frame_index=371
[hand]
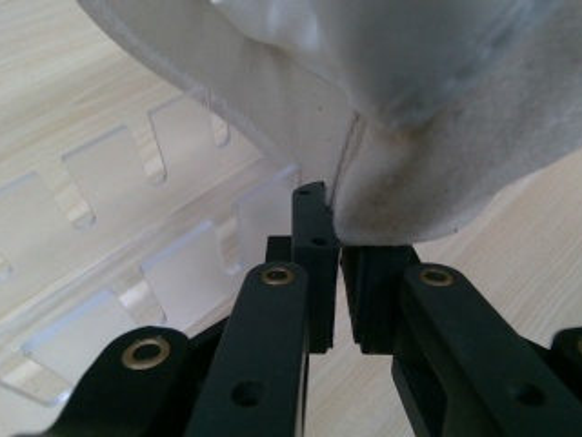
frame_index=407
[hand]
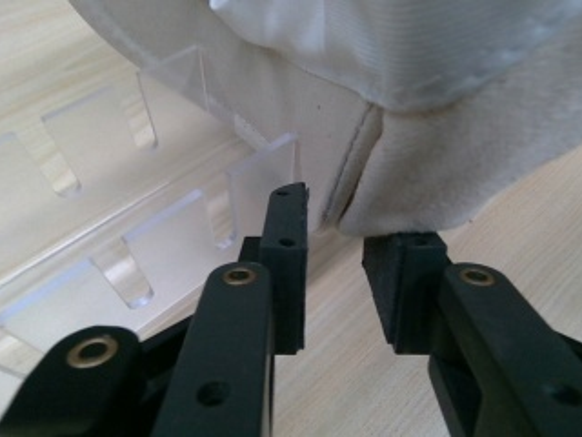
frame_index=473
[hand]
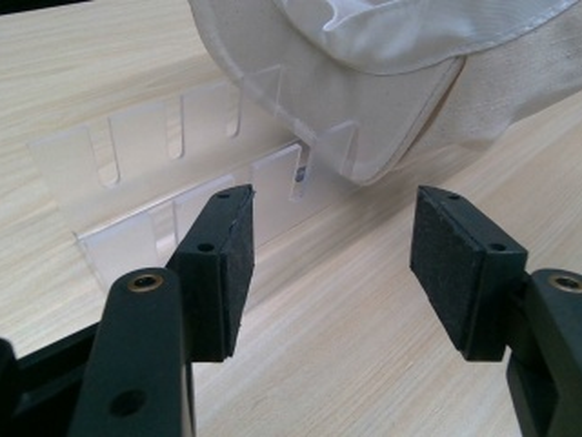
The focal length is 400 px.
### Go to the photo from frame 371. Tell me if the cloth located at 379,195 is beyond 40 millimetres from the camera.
Yep.

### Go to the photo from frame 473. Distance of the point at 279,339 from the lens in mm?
I'd say 201 millimetres.

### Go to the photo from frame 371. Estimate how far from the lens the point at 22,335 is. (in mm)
Close to 187 millimetres.

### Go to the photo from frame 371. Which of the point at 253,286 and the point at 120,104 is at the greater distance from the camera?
It's the point at 120,104.

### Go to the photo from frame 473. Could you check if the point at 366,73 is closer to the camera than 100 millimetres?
Nope.

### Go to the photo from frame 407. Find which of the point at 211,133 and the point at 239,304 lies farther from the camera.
That's the point at 211,133.

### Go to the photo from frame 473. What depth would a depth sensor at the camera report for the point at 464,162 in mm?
Its depth is about 303 millimetres.

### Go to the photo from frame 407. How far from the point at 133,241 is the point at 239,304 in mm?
Close to 68 millimetres.

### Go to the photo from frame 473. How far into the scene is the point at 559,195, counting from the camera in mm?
Depth: 290 millimetres.

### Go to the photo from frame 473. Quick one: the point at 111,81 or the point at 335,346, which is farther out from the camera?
The farther one is the point at 111,81.

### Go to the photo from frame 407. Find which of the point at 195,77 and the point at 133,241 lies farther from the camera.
That's the point at 195,77.

